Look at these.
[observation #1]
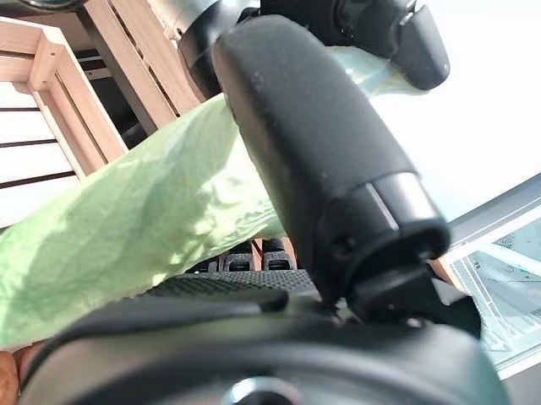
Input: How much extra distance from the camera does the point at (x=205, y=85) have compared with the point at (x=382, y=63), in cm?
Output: 3.1
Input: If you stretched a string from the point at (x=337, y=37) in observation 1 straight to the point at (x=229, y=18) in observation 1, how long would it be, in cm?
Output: 7.1
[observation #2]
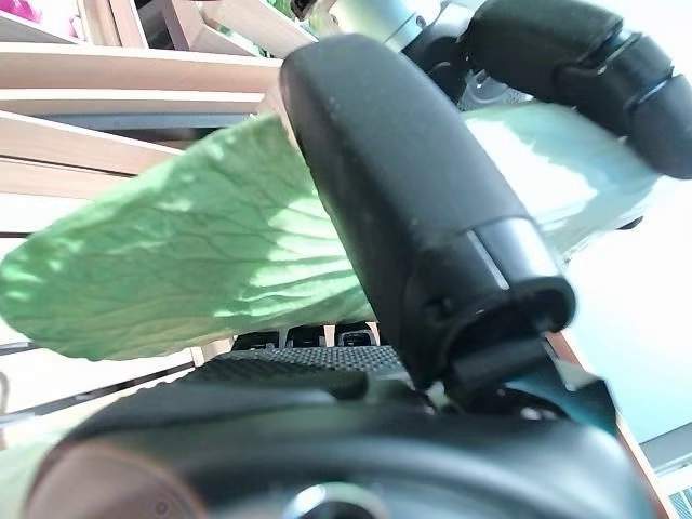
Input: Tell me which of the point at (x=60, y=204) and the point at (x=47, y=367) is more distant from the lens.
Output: point at (x=60, y=204)
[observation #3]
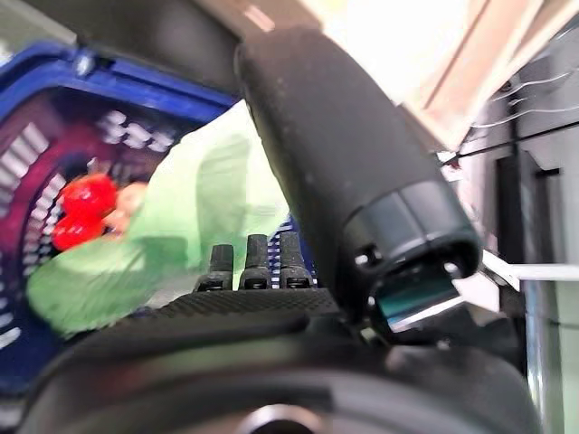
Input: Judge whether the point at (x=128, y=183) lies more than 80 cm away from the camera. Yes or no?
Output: no
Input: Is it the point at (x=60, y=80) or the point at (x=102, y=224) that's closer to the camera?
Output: point at (x=60, y=80)
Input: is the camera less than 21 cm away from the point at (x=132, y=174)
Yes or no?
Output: no
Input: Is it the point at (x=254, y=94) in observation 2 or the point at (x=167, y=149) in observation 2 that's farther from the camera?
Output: point at (x=254, y=94) in observation 2
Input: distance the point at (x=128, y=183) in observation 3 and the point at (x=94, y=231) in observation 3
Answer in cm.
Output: 8.3
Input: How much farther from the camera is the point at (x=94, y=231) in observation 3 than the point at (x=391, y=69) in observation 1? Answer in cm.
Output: 26.4
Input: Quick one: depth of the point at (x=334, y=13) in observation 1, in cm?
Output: 13.9
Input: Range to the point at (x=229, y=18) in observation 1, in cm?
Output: 16.5
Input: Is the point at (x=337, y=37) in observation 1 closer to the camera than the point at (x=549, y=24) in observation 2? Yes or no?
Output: no
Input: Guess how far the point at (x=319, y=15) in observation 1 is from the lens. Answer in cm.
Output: 14.6
